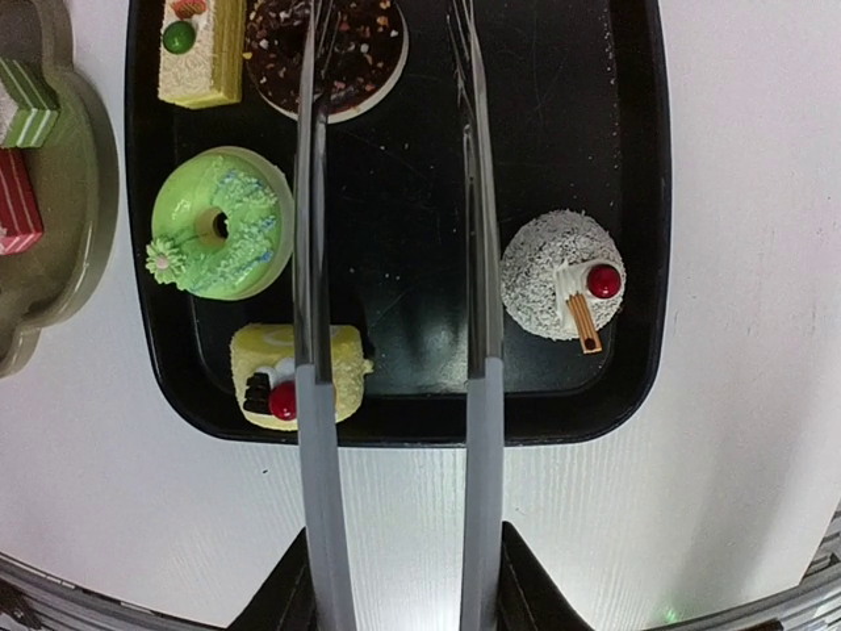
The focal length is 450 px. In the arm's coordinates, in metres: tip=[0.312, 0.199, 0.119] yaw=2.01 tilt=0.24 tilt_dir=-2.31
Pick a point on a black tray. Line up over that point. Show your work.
Black tray: pixel (631, 197)
Where the gripper would land: (432, 364)
Offset right in the picture ≈ 0.089 m
Offset up in the picture ≈ 0.079 m
Picture right, in the arm's axes = (cos(yaw), sin(yaw)) = (cos(2.01), sin(2.01)) = (-0.425, 0.905)
Picture up, in the arm's axes = (-sin(yaw), cos(yaw)) = (-0.905, -0.425)
Move = offset right · picture right + offset up · picture up = 0.089 · (-0.425, 0.905) + 0.079 · (-0.905, -0.425) = (-0.109, 0.047) m
New position = tip + move = (0.312, 0.199) + (-0.109, 0.047) = (0.203, 0.246) m
Distance to move = √((-0.109)² + 0.047²) = 0.119 m
Lined up already (within 0.02 m)? 0.119 ≥ 0.02, so no
